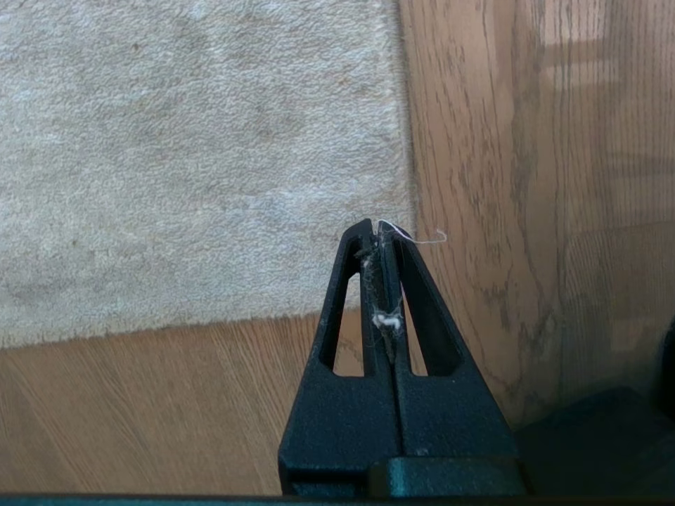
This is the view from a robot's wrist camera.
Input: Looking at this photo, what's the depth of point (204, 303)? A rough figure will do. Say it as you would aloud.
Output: Four hundred eighty millimetres
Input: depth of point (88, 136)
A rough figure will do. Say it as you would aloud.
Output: Four hundred twenty-two millimetres
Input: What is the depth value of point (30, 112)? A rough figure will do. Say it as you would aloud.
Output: Four hundred sixteen millimetres
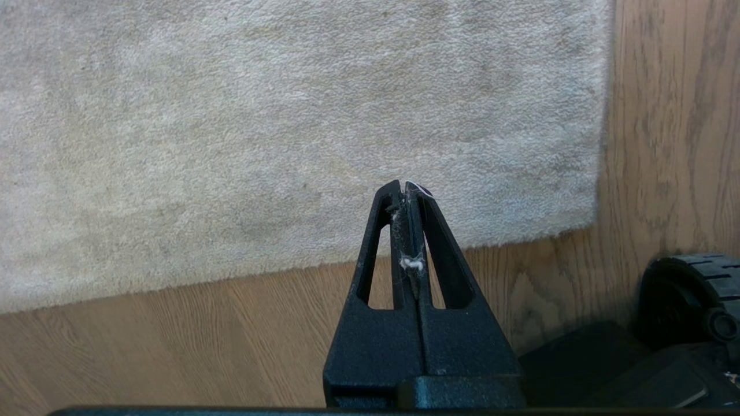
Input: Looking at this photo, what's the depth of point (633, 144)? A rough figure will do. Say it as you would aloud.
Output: Four hundred twenty-seven millimetres
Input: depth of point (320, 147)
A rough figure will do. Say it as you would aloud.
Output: Four hundred thirty-three millimetres
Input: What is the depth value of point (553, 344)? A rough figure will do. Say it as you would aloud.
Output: Four hundred eighty-three millimetres
